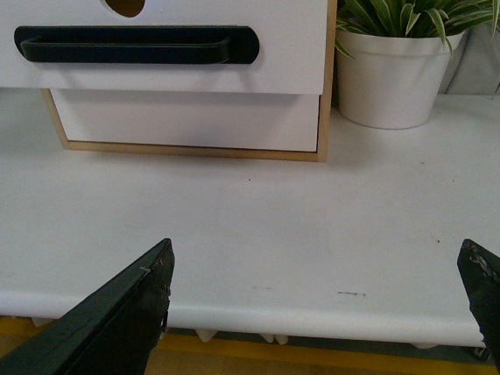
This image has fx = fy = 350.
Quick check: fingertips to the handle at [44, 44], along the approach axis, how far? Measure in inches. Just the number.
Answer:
8.9
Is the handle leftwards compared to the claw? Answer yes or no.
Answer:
yes
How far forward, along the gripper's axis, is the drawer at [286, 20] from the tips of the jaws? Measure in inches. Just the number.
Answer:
8.4
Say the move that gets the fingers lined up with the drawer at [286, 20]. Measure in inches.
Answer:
0.2 left and 1.4 up
